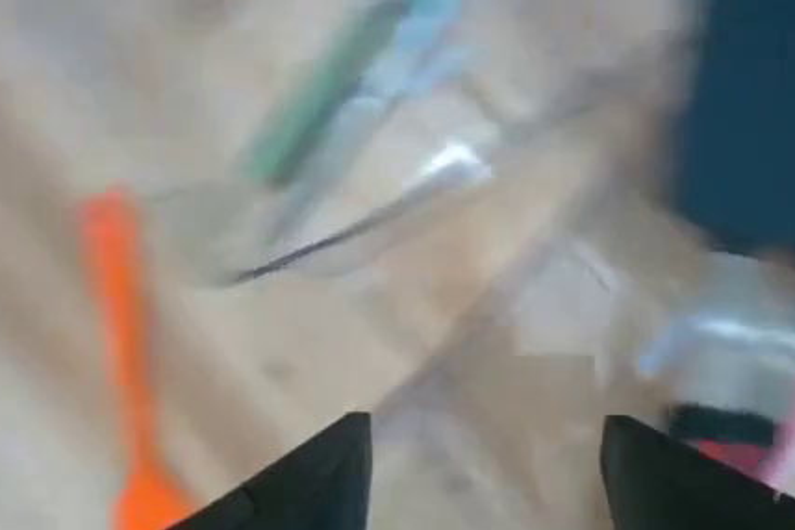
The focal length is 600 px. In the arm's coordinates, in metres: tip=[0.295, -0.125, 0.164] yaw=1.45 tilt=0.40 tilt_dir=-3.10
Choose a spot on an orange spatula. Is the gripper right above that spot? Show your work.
Orange spatula: at (154, 506)
Going straight down, the gripper lands at: (480, 388)
Error right in the image ~ -0.161 m
Error up in the image ~ -0.060 m
Image right, in the arm's axes = (cos(yaw), sin(yaw)) = (cos(1.45), sin(1.45)) = (0.121, 0.993)
Image up, in the arm's axes = (-sin(yaw), cos(yaw)) = (-0.993, 0.121)
Move = error right * image right + error up * image up = -0.161 * (0.121, 0.993) + (-0.060) * (-0.993, 0.121) = (0.040, -0.167) m
Goal = tip + move = (0.295, -0.125) + (0.040, -0.167) = (0.335, -0.292) m
Length of the move = sqrt(0.040**2 + (-0.167)**2) = 0.172 m
Lined up (within 0.02 m)? 0.172 >= 0.02, so no
